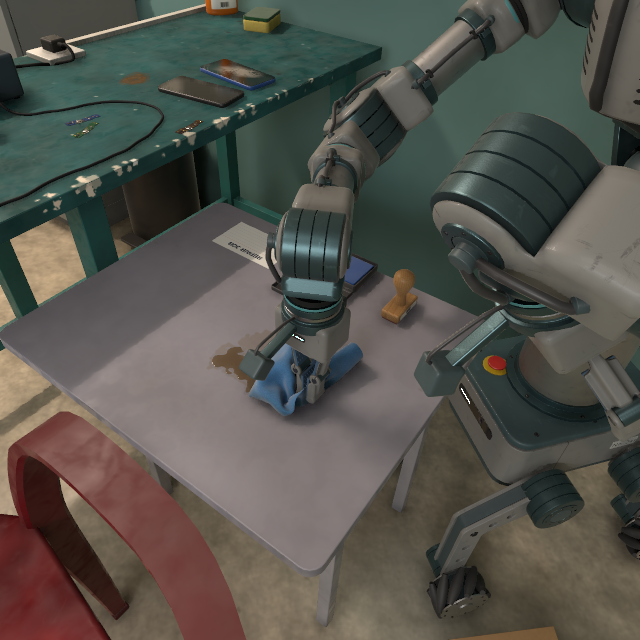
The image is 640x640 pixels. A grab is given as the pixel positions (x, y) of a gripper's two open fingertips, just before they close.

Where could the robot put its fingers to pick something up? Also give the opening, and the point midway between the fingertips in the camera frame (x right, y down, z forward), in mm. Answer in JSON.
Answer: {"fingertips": [[388, 281], [418, 295]], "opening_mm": 51, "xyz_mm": [122, -46, 789]}

